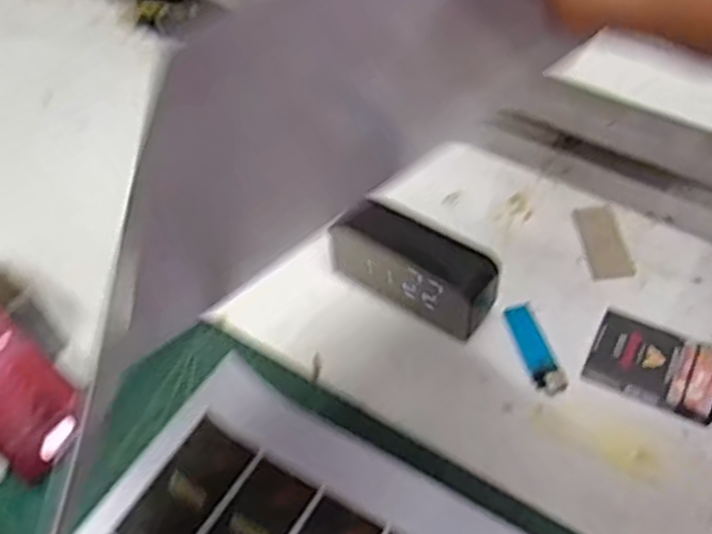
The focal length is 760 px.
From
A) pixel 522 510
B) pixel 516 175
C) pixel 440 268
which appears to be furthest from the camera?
pixel 516 175

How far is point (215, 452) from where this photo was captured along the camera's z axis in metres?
0.50

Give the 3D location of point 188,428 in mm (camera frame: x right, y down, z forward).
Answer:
(-111, 107, 501)

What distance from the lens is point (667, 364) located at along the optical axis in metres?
0.58

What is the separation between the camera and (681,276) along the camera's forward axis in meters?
0.64

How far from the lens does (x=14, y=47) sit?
87.5cm

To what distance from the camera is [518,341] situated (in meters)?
0.61

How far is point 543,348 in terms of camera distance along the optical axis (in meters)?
0.60

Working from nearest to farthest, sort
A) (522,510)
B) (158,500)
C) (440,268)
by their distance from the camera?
1. (158,500)
2. (522,510)
3. (440,268)

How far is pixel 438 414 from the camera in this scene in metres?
0.57

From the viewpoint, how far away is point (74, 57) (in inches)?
33.76

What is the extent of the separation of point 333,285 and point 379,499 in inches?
8.78

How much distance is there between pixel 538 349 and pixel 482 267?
8.3 centimetres

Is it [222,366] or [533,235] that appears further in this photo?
[533,235]

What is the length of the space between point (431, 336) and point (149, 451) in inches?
9.39

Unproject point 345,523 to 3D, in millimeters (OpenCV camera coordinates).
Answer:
(-7, 160, 472)

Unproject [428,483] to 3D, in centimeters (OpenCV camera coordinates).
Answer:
(4.7, 13.9, 48.5)

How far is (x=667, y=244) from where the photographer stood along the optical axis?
668 mm

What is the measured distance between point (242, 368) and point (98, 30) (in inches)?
21.65

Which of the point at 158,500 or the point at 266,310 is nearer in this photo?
the point at 158,500

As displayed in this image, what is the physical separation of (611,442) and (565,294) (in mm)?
137

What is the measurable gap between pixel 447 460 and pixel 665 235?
294mm

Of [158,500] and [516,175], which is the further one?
[516,175]
